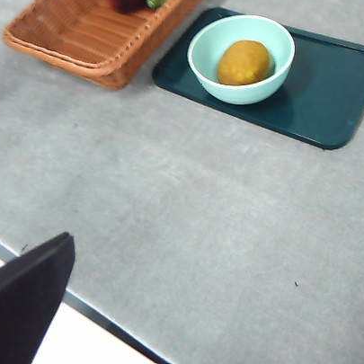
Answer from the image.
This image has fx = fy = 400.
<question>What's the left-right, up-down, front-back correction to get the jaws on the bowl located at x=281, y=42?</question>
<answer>6.7 cm right, then 1.5 cm up, then 37.8 cm forward</answer>
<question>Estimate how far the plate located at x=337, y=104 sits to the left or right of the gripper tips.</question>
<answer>13.2 cm right</answer>
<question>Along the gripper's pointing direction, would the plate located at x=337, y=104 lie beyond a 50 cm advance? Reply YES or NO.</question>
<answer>NO</answer>
